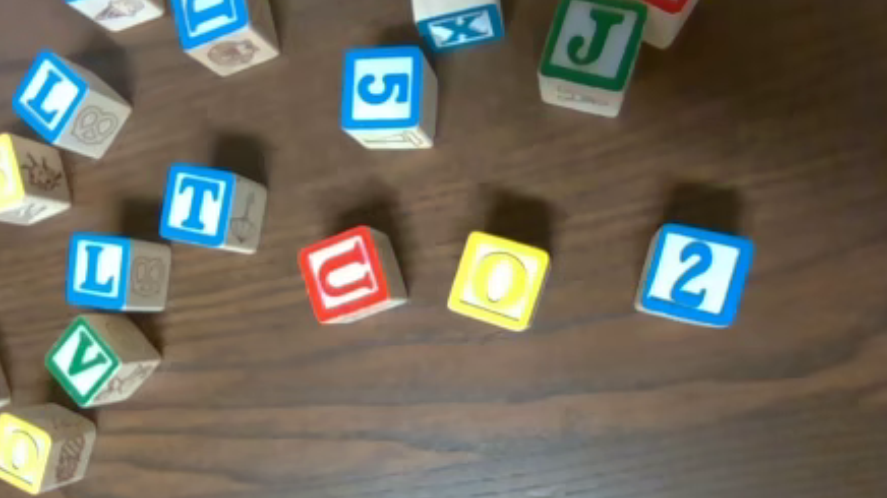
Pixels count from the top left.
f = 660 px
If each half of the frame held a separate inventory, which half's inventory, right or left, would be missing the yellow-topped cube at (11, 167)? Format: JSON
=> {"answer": "right"}
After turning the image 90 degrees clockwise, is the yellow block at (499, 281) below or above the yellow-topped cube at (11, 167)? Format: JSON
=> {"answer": "below"}
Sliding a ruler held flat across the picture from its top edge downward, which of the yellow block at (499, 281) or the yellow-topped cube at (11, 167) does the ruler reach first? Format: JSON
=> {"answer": "the yellow-topped cube"}
